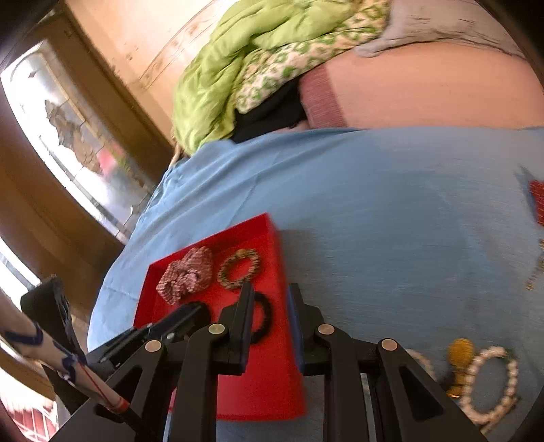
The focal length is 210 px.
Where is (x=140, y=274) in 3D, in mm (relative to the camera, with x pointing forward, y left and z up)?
(383, 275, -87)

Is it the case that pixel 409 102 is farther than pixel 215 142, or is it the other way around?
pixel 215 142

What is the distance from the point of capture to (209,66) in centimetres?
43.6

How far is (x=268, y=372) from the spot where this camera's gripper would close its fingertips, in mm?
102

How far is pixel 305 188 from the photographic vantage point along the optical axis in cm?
32.6

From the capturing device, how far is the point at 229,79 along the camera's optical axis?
18.59 inches

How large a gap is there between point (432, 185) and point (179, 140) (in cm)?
74.9

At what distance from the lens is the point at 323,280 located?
21.0 centimetres

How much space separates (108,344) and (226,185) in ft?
1.235

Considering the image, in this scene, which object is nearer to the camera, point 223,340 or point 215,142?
point 223,340

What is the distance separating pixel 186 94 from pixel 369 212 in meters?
0.655

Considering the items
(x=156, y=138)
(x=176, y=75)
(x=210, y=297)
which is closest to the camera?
(x=210, y=297)

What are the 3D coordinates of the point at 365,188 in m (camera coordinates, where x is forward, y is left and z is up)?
(0.264, -0.135, 0.064)

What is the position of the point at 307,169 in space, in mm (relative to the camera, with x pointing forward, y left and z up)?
(360, -71, 117)

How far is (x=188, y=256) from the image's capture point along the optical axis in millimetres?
288

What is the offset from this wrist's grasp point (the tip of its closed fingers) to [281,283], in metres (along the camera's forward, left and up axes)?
(0.081, -0.013, -0.014)

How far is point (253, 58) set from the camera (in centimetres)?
43.4

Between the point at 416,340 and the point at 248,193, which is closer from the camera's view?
the point at 416,340

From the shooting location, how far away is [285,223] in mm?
295

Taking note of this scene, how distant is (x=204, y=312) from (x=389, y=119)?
484 mm

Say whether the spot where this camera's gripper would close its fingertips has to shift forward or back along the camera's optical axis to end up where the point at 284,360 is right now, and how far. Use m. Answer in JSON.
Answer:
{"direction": "forward", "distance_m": 0.039}

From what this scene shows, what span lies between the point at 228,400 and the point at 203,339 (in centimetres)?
15.7

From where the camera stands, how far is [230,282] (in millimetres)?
253

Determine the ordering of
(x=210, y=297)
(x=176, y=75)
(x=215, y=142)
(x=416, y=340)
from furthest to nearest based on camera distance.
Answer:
(x=176, y=75) > (x=215, y=142) > (x=210, y=297) > (x=416, y=340)

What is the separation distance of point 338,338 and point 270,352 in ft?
0.442

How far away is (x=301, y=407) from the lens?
0.401ft

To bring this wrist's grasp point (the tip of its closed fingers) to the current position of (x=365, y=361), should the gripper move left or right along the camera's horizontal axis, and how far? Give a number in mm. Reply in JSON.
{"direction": "right", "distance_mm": 35}
